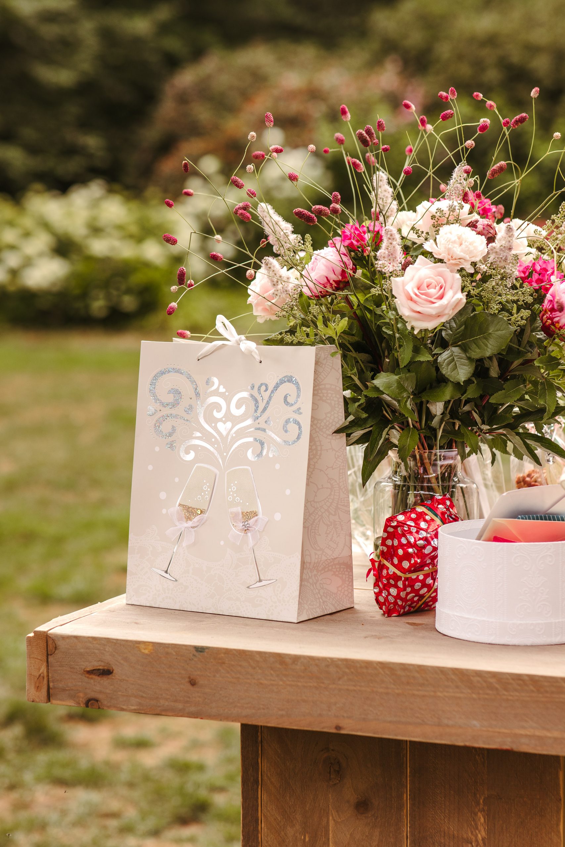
Q1. From the white carnation near (x=441, y=215), how far is the glass vase near (x=423, y=485) in m?
A1. Approximately 0.3 m.

Q2. how far between the white gift bag near (x=241, y=482) and the red polka dot gift near (x=410, y=557)
Measure in m.
A2. Approximately 0.2 m.

Q3. Estimate how far from the lens the white ribbon bow near (x=230, y=339) is. Measure in m.
A3. Approximately 1.6 m.

Q4. The white carnation near (x=441, y=215) is how far from the camera in m?
A4. Approximately 1.5 m.

Q5. What's the distance to the red polka dot gift near (x=410, y=557) from the camera position in m?
A5. Approximately 1.5 m.

